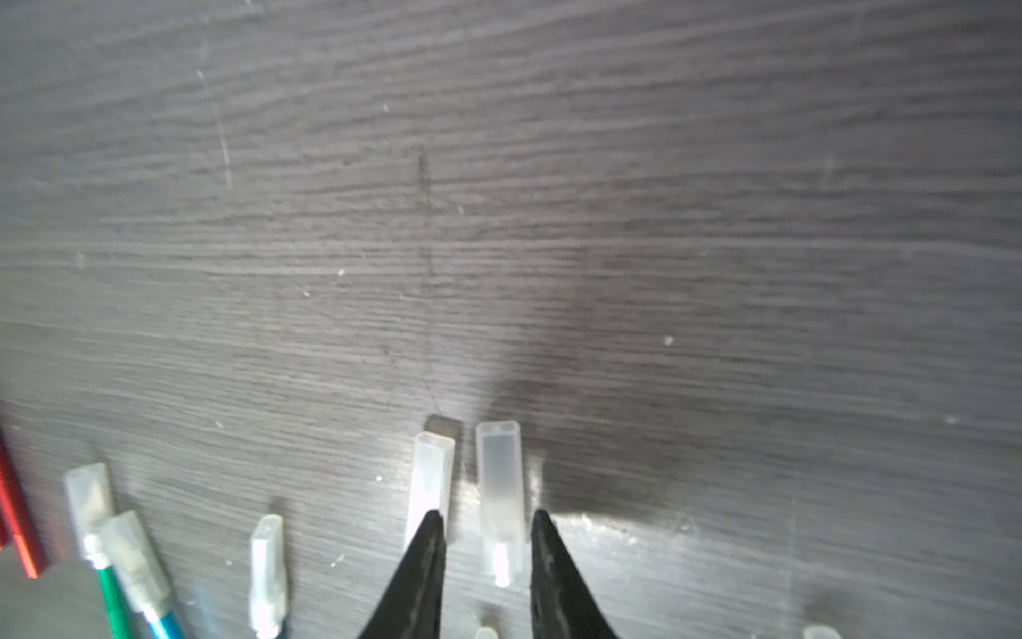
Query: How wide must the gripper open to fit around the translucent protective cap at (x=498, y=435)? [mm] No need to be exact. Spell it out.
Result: thirteen millimetres
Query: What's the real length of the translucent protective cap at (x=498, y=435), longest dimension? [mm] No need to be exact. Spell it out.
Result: forty-nine millimetres
